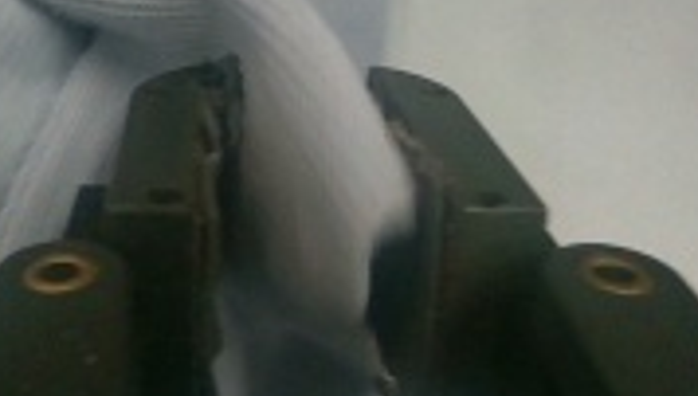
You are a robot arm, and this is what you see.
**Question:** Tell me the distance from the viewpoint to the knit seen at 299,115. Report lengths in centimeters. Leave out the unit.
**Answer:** 9.3

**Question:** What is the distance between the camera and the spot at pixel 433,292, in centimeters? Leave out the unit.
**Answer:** 8.3

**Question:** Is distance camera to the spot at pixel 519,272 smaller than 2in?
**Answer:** No

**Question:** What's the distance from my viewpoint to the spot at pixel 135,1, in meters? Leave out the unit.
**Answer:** 0.114

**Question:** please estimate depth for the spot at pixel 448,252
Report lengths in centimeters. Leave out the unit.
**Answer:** 8.1

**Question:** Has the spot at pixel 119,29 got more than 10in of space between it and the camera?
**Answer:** No

